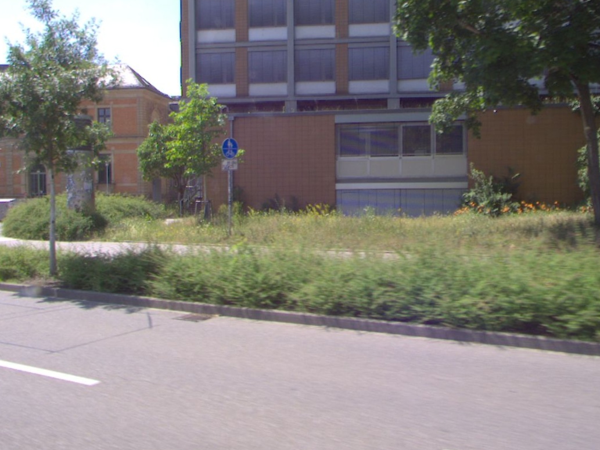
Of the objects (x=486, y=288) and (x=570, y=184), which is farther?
(x=570, y=184)

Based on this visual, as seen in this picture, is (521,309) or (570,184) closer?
(521,309)

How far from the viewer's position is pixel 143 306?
29.5ft

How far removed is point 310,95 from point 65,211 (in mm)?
20995

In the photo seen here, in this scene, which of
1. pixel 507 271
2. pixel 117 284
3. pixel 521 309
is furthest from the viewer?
pixel 117 284

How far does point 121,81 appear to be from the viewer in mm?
10810

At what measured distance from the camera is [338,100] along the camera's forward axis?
3778cm

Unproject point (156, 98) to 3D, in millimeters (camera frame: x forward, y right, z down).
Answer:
(54772, -13707, -11704)

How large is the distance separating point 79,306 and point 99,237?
10972 millimetres

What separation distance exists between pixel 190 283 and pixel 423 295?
12.0ft

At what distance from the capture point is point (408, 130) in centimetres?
2794

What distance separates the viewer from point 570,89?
12.4 meters

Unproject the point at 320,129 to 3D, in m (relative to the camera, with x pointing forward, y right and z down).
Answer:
(25.73, 0.92, -4.15)

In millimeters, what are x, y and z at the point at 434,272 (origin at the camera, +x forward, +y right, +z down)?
(7224, 1719, 582)

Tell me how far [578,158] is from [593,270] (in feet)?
63.8

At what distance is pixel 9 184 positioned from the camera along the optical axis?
53507 mm

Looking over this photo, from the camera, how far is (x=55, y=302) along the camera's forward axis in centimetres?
935

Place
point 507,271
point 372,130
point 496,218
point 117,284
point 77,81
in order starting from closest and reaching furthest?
point 507,271 → point 117,284 → point 77,81 → point 496,218 → point 372,130

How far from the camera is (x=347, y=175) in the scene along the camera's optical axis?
2585 centimetres

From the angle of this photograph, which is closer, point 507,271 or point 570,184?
point 507,271

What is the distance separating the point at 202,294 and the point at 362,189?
1752 centimetres

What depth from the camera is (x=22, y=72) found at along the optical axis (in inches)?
424

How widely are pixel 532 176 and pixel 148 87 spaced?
125ft
